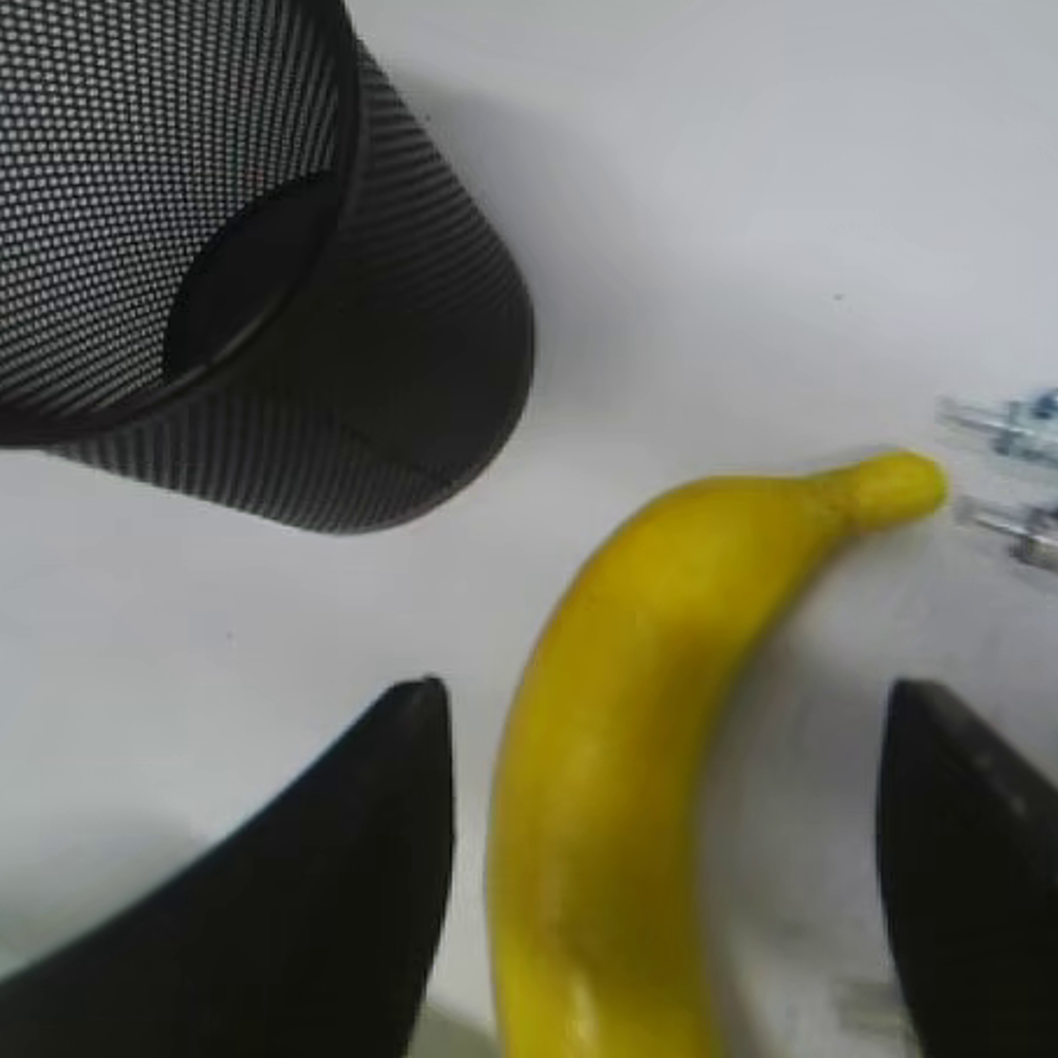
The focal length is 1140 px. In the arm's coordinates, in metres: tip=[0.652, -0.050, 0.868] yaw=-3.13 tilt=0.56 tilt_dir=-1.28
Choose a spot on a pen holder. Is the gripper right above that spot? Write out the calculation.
Pen holder: at (194, 266)
Spot straight below the gripper: (739, 734)
Gap right in the picture: about -0.113 m
Gap up in the picture: about 0.093 m
Picture right, in the arm's axes = (cos(yaw), sin(yaw)) = (cos(-3.13), sin(-3.13)) = (-1.000, -0.012)
Picture up, in the arm's axes = (-sin(yaw), cos(yaw)) = (0.012, -1.000)
Move = gap right * picture right + gap up * picture up = -0.113 * (-1.000, -0.012) + 0.093 * (0.012, -1.000) = (0.114, -0.092) m
New position = tip + move = (0.652, -0.050) + (0.114, -0.092) = (0.766, -0.142) m
Length of the move = sqrt(0.114^2 + (-0.092)^2) = 0.146 m
Lined up (within 0.02 m)? 0.146 >= 0.02, so no
